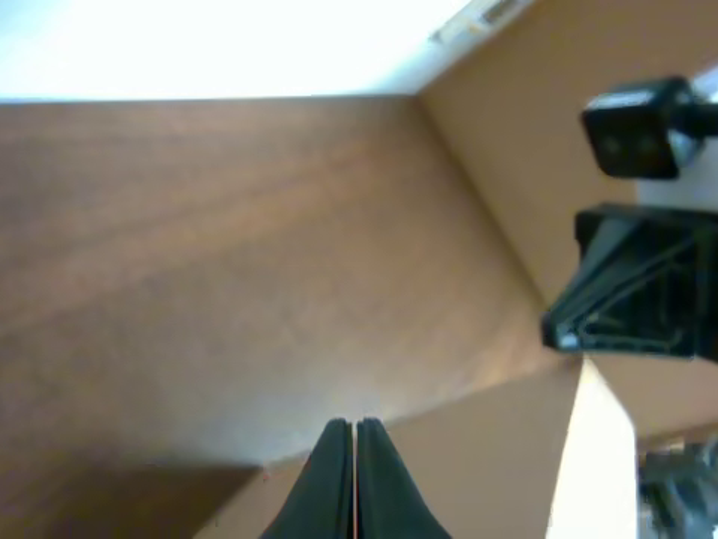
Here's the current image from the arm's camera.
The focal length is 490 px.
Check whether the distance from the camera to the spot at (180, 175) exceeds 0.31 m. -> yes
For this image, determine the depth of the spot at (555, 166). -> 0.862 m
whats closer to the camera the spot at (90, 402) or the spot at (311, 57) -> the spot at (90, 402)
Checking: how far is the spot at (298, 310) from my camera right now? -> 0.439 m
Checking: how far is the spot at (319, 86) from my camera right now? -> 0.619 m
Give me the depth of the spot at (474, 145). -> 0.908 m
